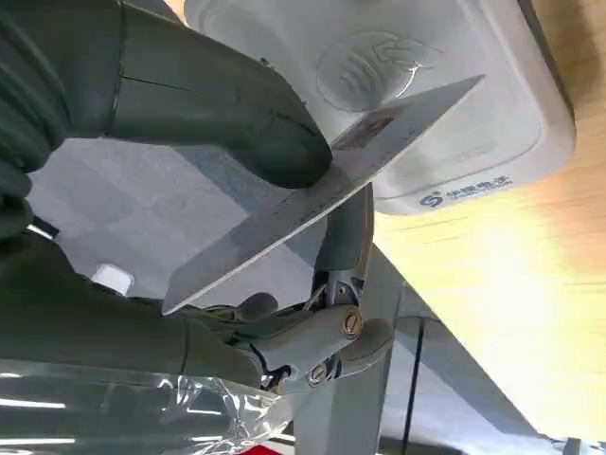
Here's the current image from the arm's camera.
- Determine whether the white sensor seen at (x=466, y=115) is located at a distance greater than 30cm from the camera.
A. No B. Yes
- A.
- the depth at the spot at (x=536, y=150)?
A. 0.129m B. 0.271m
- A.
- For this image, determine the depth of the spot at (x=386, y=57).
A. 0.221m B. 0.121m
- B.
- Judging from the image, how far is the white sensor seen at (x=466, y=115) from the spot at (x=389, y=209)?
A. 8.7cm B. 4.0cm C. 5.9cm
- C.
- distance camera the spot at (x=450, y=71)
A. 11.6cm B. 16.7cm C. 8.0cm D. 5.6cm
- A.
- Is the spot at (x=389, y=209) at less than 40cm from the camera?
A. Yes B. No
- A.
